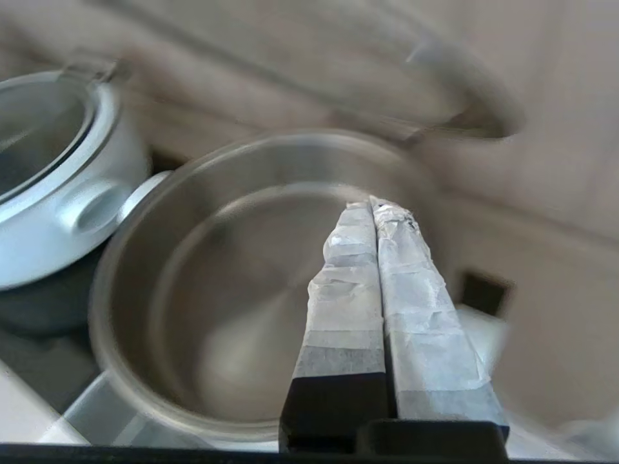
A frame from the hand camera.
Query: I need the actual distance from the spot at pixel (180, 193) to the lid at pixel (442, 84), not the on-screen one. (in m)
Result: Approximately 0.295 metres.
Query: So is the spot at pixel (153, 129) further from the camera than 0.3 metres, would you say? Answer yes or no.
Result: Yes.
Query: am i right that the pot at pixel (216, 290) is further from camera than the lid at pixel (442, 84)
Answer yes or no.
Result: Yes.
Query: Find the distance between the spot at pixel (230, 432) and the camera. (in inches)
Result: Approximately 11.1 inches.
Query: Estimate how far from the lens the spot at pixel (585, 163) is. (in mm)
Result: Approximately 361 millimetres.
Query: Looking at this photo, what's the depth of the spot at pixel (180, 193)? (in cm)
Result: Approximately 45.8 centimetres.
